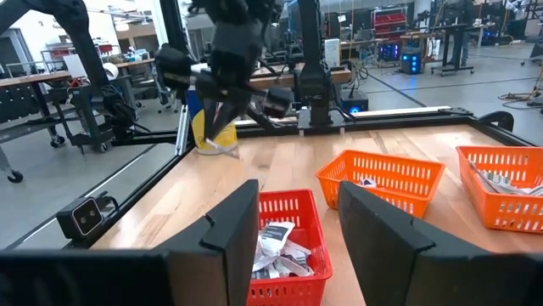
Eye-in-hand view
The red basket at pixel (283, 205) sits 27 centimeters from the gripper's fingertips.
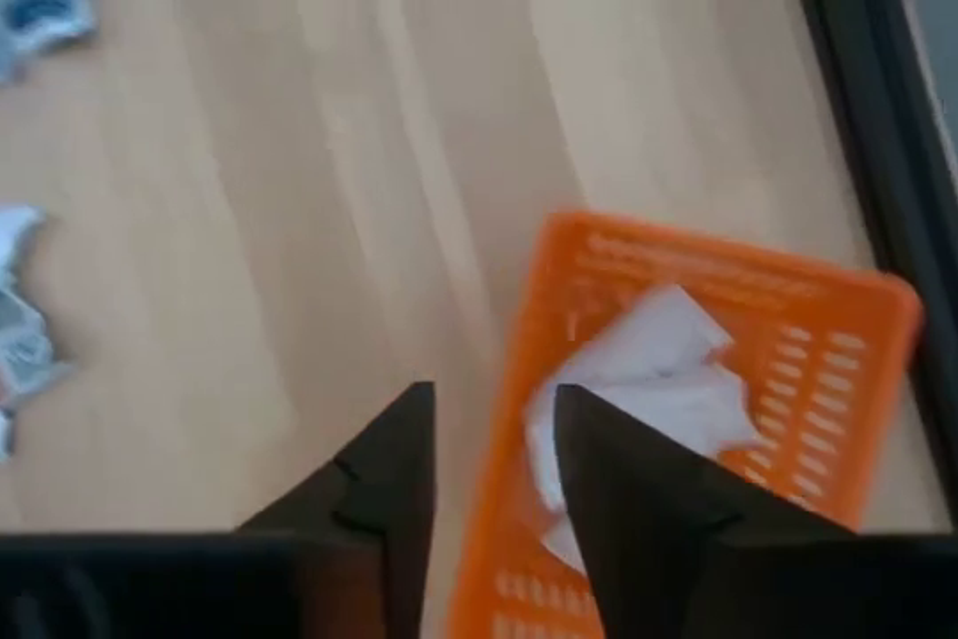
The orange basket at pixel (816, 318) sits 15 centimeters from the gripper's fingertips.
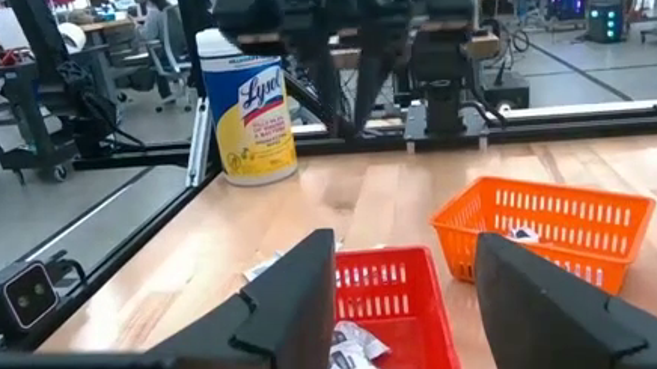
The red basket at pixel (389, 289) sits 28 centimeters from the gripper's fingertips.
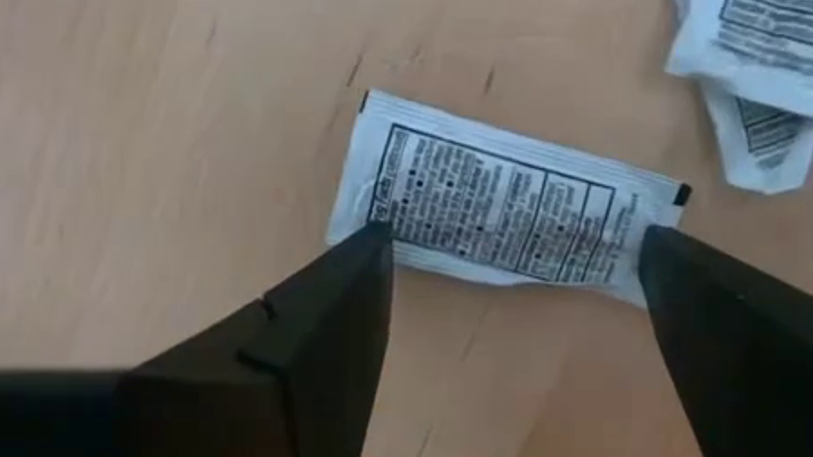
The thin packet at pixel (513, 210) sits 1 centimeter from the gripper's fingertips.
